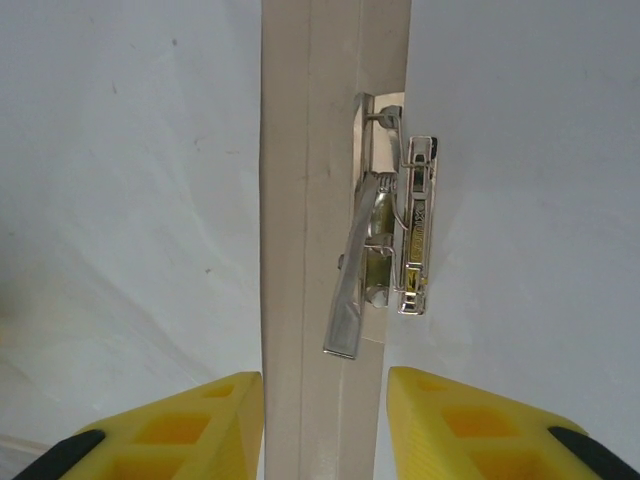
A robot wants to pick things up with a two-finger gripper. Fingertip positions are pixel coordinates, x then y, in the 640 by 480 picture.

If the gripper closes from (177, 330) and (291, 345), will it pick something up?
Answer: No

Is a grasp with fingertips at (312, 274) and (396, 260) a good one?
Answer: Yes

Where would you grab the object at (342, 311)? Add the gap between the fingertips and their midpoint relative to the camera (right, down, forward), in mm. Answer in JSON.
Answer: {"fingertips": [[317, 242], [397, 257]], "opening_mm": 29, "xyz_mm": [13, 3, 141]}

